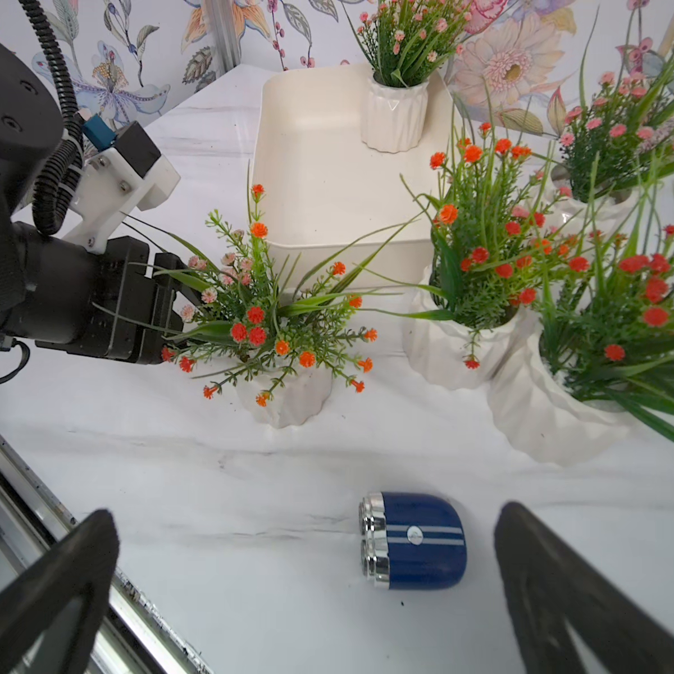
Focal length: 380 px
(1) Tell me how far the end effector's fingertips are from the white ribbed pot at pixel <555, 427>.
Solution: approximately 25.7 centimeters
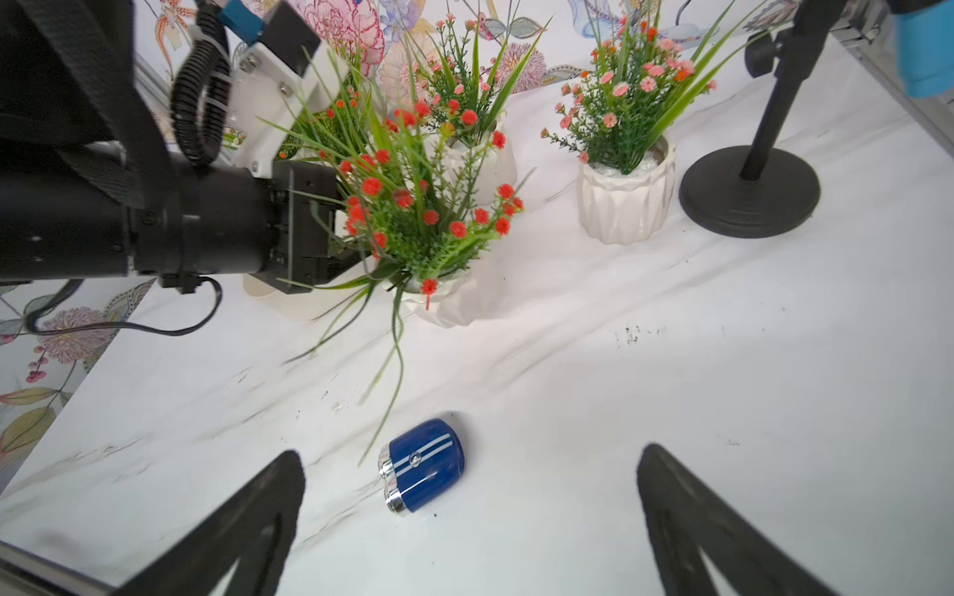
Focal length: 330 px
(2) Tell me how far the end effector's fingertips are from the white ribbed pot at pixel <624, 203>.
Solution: approximately 30.0 centimeters
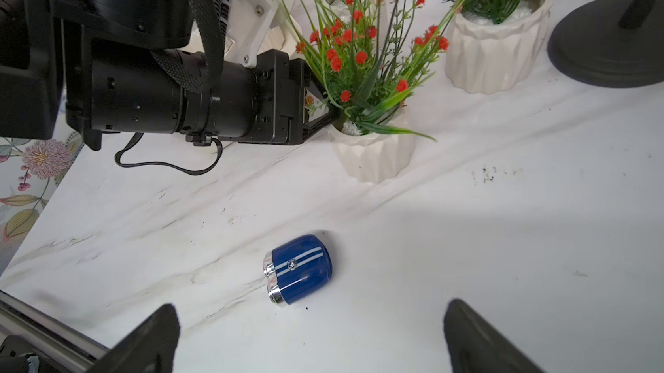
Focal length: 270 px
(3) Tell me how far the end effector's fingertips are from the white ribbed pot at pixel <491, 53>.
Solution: approximately 30.6 centimeters
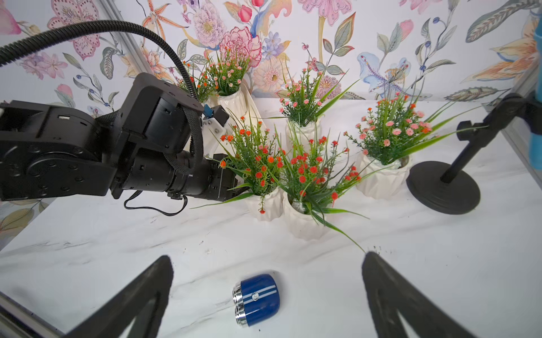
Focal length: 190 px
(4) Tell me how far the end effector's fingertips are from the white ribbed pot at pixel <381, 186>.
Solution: approximately 34.6 centimeters
